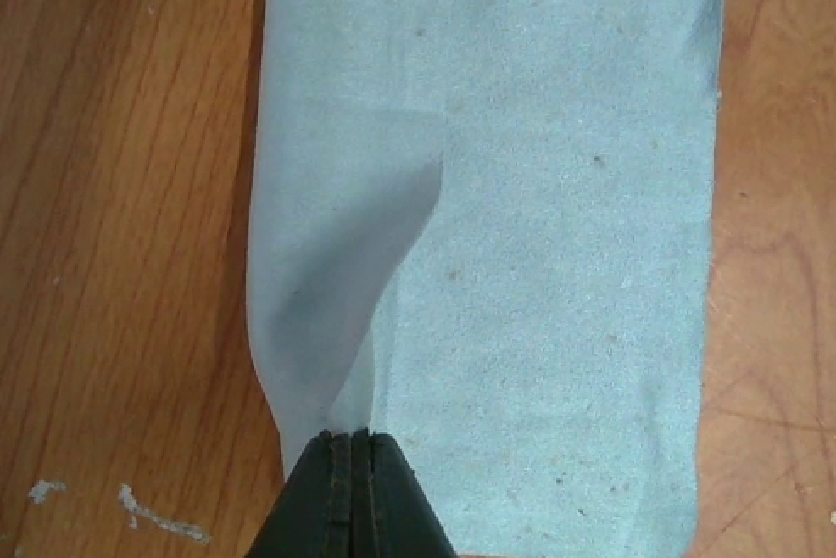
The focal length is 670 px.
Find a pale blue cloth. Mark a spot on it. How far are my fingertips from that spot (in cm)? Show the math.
Where the fingertips would meet: pixel (349, 477), depth ≈ 9.5 cm
Pale blue cloth: pixel (550, 165), depth ≈ 13.3 cm
Forward = object depth - fingertip depth = 13.3 - 9.5 = 3.8 cm
Right of the fingertips ≈ 4.1 cm
Down from the fingertips ≈ -4.9 cm
Total distance = sqrt(forward^2 + right^2 + down^2) = sqrt(3.8^2 + 4.1^2 + (-4.9)^2) = 7.4 cm
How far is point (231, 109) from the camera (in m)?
0.136
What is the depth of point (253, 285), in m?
0.133
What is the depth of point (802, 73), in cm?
13.5
